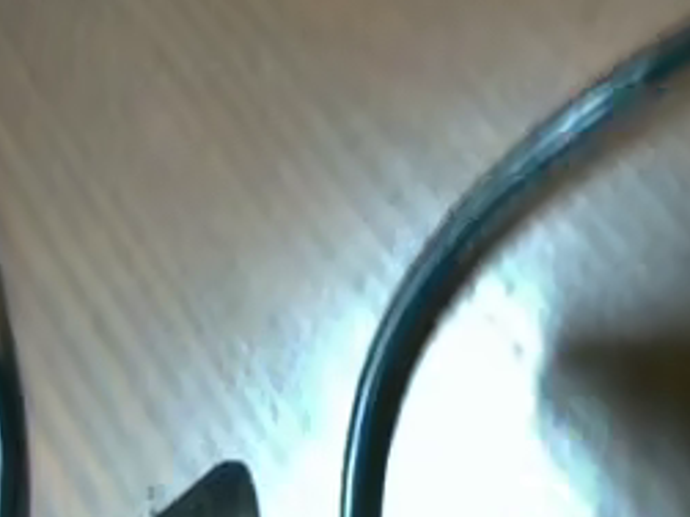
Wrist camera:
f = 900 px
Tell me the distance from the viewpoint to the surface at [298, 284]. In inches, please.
5.7 inches

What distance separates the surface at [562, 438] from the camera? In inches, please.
4.8 inches

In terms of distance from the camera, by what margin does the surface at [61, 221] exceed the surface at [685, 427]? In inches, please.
2.4 inches

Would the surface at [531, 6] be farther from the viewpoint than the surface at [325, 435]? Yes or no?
no

